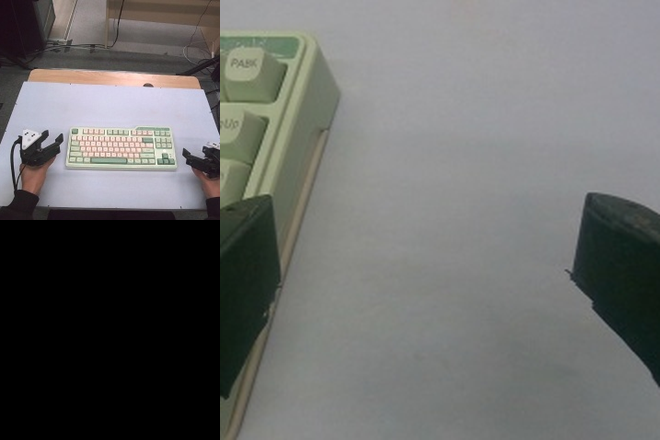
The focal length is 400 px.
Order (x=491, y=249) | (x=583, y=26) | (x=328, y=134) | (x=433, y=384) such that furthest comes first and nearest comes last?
(x=583, y=26)
(x=328, y=134)
(x=491, y=249)
(x=433, y=384)

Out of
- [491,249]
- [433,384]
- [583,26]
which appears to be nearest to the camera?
[433,384]

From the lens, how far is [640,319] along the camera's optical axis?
0.082 m

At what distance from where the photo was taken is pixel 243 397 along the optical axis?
117 mm

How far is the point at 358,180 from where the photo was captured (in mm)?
161

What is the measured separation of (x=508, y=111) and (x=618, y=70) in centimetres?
5.5

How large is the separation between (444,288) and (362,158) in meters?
0.066

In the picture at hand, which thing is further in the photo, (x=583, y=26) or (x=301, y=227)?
(x=583, y=26)

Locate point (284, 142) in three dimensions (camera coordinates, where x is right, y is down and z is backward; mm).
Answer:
(-55, -28, -136)

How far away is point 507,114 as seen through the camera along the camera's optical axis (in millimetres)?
176

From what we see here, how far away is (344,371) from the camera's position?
4.95 inches

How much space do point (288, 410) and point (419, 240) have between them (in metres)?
0.071

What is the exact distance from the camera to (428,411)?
12.0 centimetres

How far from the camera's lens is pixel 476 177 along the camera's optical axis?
0.161 metres

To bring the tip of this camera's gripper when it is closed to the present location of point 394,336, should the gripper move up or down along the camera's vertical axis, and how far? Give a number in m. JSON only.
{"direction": "down", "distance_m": 0.032}

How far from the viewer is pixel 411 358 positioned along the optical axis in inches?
5.04

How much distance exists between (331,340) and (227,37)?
0.128 m

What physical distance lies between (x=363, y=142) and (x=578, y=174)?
0.088 meters

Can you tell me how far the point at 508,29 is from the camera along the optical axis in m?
0.202

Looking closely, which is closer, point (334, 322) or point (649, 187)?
point (334, 322)

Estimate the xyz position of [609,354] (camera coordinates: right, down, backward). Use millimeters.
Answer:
(52, 42, -129)

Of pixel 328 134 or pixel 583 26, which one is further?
pixel 583 26

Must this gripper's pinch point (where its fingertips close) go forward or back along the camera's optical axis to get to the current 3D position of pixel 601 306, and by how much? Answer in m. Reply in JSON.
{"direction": "back", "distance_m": 0.021}

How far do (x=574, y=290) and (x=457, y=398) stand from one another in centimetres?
5.3

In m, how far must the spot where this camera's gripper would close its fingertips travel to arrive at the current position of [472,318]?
0.036

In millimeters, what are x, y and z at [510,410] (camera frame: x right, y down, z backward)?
(21, 57, -121)

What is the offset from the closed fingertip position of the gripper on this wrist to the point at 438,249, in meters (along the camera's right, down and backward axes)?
(0.002, 0.005, -0.034)
